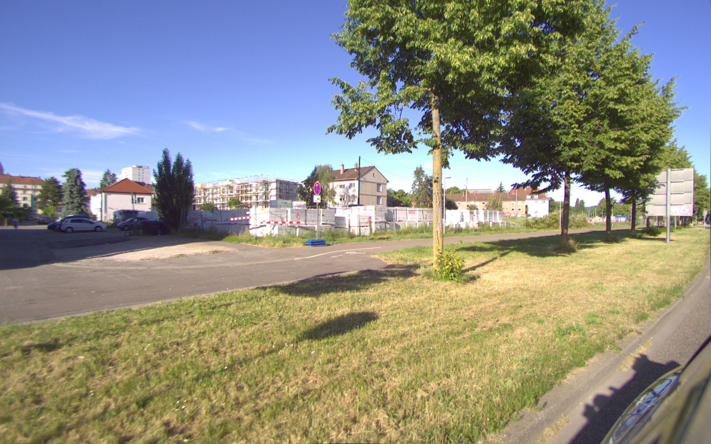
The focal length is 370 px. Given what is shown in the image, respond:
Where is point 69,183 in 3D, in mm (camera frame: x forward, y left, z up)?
(68279, 52298, 6167)

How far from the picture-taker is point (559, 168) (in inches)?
639

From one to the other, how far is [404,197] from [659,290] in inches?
1920

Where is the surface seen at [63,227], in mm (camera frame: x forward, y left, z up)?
(38374, 29941, -997)

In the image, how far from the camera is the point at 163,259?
12.8 metres

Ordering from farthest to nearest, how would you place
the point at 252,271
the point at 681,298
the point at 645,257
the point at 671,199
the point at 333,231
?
the point at 671,199
the point at 333,231
the point at 645,257
the point at 252,271
the point at 681,298

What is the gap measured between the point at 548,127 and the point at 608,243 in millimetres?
8660

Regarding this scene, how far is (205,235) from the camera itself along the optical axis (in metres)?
21.9

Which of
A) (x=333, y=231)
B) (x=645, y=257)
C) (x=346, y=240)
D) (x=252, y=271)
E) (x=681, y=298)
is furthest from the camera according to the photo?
(x=333, y=231)

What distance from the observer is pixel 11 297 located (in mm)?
6687

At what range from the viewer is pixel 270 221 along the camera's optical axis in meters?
18.9

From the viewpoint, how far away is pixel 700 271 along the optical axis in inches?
376

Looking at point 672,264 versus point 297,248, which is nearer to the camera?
point 672,264

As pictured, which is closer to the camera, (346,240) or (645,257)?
(645,257)

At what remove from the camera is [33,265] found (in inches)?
475

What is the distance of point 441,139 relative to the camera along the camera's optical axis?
8818mm

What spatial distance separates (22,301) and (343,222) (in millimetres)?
18365

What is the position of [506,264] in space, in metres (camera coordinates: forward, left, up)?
(11.79, -4.98, -1.44)

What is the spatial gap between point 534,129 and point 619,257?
223 inches

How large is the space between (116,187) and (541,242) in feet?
258

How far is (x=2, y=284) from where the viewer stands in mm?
8322

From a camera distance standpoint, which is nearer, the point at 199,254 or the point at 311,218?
the point at 199,254

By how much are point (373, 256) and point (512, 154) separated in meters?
9.24
